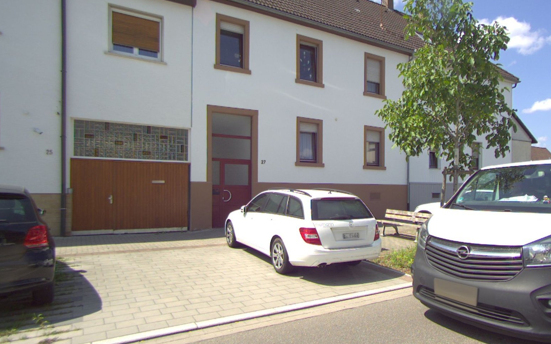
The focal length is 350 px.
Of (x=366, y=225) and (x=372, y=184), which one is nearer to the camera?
(x=366, y=225)

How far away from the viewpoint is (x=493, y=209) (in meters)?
4.15

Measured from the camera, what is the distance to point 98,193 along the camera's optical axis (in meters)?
10.7

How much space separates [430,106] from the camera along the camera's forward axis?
7.50 metres

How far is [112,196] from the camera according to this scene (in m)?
10.8

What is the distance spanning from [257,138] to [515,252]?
990 centimetres

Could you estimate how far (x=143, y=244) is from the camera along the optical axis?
8.74 m

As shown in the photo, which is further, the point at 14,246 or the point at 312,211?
the point at 312,211

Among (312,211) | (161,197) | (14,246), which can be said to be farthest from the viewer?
(161,197)

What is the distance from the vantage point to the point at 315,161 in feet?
45.3

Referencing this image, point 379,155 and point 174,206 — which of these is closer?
point 174,206

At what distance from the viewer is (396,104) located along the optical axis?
8.14 metres

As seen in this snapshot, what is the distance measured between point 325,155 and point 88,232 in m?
8.54

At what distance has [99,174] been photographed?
420 inches

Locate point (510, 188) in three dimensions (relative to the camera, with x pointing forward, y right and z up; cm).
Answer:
(546, 383, -26)

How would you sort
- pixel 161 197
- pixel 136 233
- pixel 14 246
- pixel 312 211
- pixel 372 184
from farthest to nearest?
pixel 372 184 → pixel 161 197 → pixel 136 233 → pixel 312 211 → pixel 14 246

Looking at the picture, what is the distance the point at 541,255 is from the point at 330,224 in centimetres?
297

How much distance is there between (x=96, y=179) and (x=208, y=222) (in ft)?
11.4

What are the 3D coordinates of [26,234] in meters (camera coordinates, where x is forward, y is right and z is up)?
(4.29, -2.85, -0.70)

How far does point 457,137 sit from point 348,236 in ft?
14.3

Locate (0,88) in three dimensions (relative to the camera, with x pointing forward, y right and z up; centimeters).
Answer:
(970, -698, 204)

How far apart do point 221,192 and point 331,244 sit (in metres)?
7.25

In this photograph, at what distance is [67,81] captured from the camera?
407 inches
